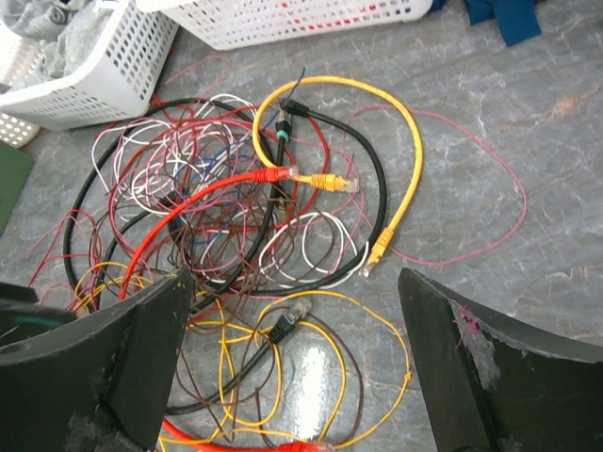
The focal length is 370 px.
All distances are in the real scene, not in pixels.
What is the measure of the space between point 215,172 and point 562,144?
316 mm

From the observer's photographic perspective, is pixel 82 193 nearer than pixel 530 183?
No

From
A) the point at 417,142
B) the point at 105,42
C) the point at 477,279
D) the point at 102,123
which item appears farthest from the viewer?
the point at 102,123

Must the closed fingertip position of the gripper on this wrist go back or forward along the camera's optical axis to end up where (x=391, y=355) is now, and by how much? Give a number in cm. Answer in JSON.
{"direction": "forward", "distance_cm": 12.3}

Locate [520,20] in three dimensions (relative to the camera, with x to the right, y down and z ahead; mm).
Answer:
(197, -184, 325)

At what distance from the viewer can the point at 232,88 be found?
452mm

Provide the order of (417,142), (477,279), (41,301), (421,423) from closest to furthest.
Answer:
(421,423)
(477,279)
(417,142)
(41,301)

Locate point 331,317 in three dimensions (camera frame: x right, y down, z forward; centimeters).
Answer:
(2.6, 7.4, 30.0)

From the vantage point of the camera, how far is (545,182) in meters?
0.28

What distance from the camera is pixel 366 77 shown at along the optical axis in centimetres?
37.9

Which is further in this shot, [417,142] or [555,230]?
[417,142]

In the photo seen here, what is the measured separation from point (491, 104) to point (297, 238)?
20.6 centimetres

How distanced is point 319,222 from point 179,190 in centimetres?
16.8

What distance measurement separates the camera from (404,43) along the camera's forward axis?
1.239ft

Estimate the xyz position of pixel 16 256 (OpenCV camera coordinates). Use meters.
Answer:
(-0.383, 0.040, 0.492)

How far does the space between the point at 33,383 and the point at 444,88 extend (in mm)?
367

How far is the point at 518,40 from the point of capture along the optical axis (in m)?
0.33

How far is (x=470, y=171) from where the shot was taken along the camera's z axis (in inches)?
11.88

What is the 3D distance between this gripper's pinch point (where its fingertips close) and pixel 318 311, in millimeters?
166

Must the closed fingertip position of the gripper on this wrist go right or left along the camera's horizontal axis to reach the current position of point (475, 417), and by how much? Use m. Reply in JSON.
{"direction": "right", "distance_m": 0.044}

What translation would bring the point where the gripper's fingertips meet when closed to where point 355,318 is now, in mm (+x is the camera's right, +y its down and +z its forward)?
(46, 52, 143)

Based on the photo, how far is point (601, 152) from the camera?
0.887 feet

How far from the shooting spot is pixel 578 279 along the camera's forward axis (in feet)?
0.81

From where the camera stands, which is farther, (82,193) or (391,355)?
(82,193)

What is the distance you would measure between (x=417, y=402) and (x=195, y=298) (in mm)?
211

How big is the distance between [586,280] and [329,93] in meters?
0.28

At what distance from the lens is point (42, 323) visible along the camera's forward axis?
238 mm
